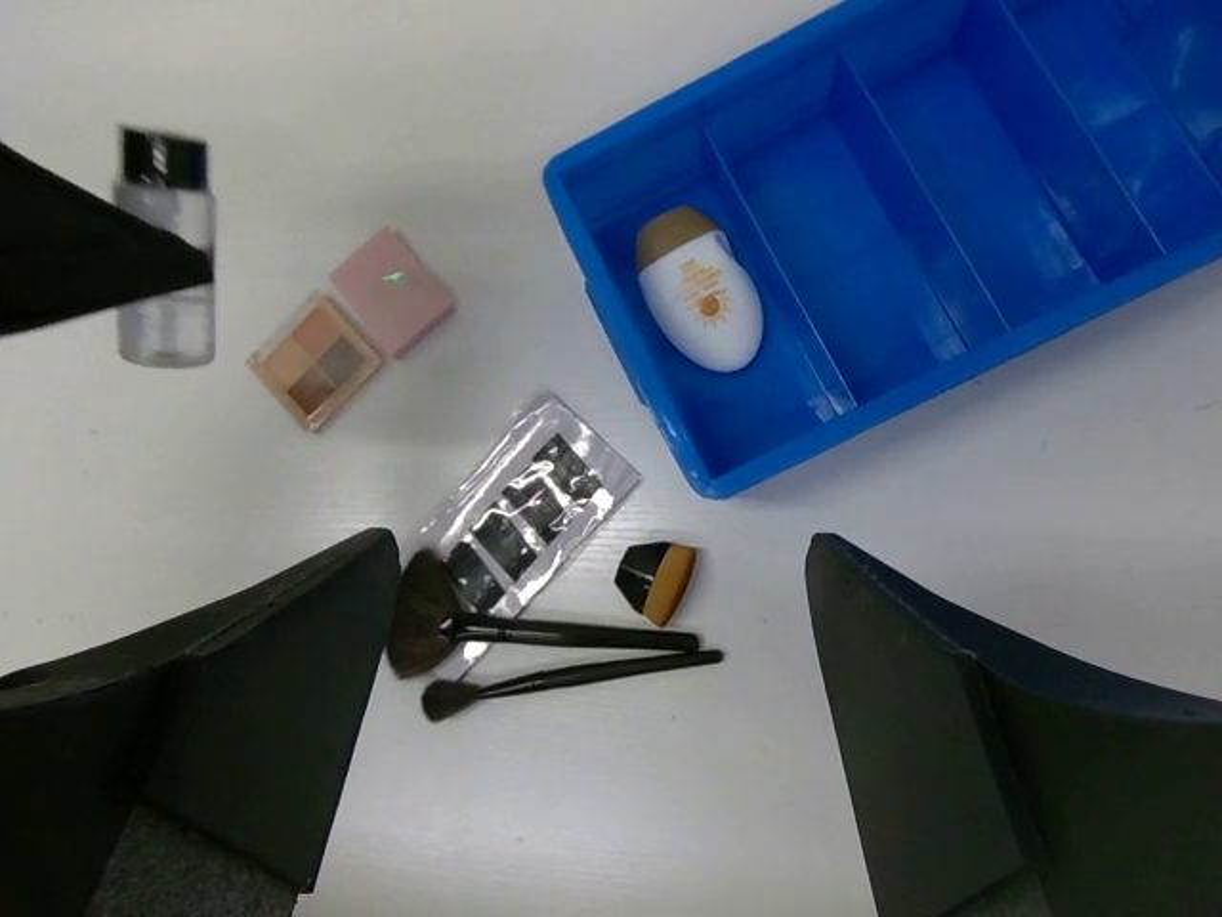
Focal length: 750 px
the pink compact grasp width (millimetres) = 54
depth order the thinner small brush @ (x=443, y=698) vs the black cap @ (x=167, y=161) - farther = thinner small brush
